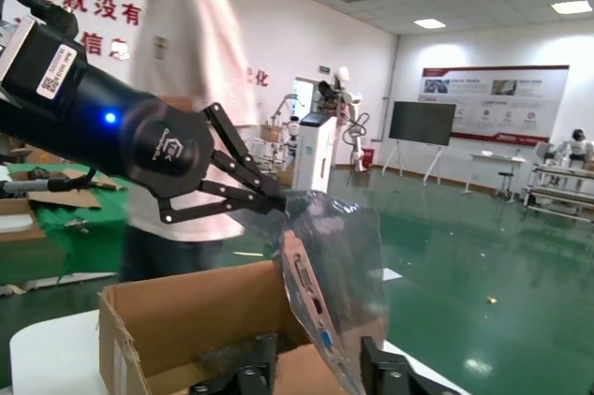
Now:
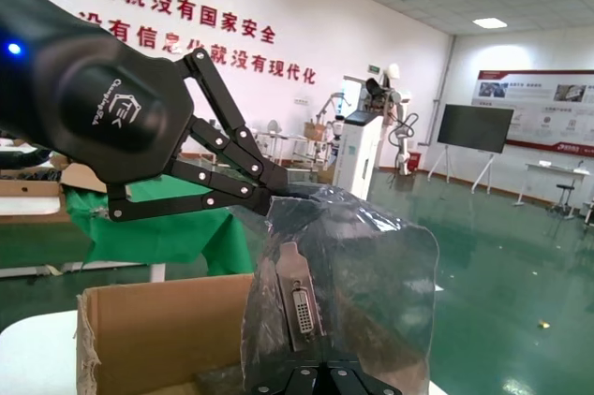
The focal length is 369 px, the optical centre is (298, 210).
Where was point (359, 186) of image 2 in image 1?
[318, 185]
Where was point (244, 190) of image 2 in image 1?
[250, 197]
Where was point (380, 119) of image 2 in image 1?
[334, 119]
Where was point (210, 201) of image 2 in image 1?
[228, 206]
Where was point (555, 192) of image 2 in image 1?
[497, 179]
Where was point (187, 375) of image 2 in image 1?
[189, 357]
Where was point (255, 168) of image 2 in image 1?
[257, 181]
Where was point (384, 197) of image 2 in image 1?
[343, 194]
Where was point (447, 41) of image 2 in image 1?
[392, 41]
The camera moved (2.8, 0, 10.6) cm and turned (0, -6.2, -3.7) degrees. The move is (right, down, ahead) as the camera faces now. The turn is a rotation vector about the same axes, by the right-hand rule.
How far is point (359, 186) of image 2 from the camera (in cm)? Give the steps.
Same point in image 1: (318, 185)
Lens distortion: small
With the camera's turn undone = (318, 185) rotated by (0, 6.2, 3.7) degrees = (360, 187)
Disparity in x = 360 - 359 = 1 px, too small to triangulate
Estimated depth ≈ 322.8 cm
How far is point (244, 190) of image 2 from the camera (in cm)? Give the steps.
Same point in image 1: (250, 197)
Lens distortion: small
With the camera's turn undone = (250, 197) rotated by (0, 6.2, 3.7) degrees = (291, 195)
Disparity in x = 291 - 244 = 47 px
Pixels from centre = 291 - 298 = -7 px
Depth = (focal length * move right - pixels from centre * move ahead) / disparity = (369 * 2.8 - (-7) * 10.6) / 47 = (1033.2 - (-74.2)) / 47 = 1107.4 / 47 = 23.6 cm
